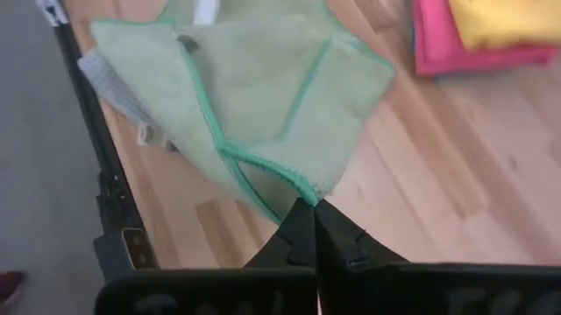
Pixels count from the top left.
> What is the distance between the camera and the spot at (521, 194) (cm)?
33.5 cm
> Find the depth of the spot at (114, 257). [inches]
9.4 in
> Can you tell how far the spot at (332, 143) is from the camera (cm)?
29.8 cm
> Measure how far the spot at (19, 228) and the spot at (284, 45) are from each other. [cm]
123.5 cm
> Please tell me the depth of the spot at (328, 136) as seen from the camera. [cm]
29.9 cm
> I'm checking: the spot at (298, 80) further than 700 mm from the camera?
No
